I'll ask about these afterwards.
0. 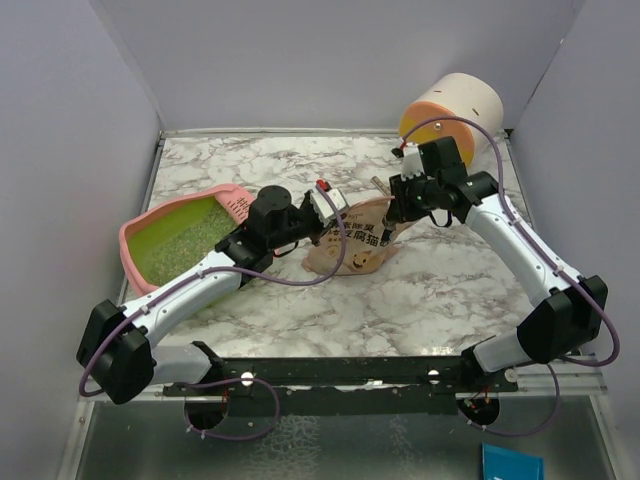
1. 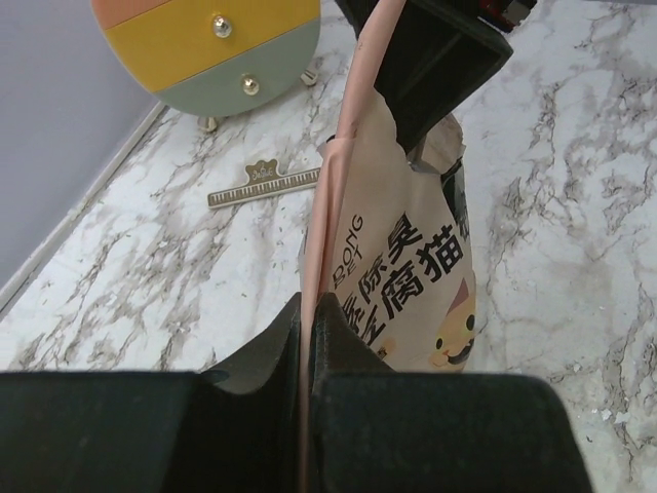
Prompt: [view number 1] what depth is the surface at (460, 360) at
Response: About 0.268 m.

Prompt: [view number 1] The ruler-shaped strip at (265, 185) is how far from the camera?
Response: About 0.477 m.

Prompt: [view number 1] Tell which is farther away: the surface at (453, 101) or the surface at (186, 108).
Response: The surface at (186, 108).

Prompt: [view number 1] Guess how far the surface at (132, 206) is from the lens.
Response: About 0.526 m.

